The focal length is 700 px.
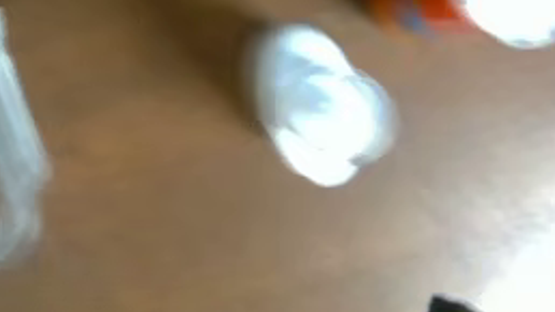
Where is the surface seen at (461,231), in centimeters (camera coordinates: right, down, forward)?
(9.4, 3.9, 40.1)

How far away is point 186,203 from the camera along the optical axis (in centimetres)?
38.0

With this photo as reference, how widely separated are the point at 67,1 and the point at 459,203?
23.4 cm

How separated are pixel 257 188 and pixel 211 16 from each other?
95mm

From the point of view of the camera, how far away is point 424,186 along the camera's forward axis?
395 mm

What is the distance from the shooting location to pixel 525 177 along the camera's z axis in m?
0.401

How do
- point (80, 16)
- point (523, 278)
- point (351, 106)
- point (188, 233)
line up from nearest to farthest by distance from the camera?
point (351, 106)
point (80, 16)
point (188, 233)
point (523, 278)

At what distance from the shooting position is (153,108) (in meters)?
0.370

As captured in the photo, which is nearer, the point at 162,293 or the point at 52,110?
the point at 52,110

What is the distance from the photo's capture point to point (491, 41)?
38.7cm

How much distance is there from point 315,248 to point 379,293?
0.138 ft

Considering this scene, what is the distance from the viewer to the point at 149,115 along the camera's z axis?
1.215 ft

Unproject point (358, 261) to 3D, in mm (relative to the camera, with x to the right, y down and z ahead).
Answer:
(41, 56, 397)

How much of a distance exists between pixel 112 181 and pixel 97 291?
0.062 m

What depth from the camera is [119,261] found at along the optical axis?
14.98 inches

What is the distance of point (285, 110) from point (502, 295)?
185 mm

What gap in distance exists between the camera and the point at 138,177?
1.230 ft

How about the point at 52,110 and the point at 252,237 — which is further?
the point at 252,237

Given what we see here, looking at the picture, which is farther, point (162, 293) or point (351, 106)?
point (162, 293)

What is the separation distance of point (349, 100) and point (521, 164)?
0.504 feet

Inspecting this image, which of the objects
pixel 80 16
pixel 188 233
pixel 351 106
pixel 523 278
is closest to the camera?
pixel 351 106

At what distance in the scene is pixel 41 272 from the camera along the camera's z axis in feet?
1.234

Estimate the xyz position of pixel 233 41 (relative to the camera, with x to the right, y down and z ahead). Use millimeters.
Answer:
(-24, -60, 370)
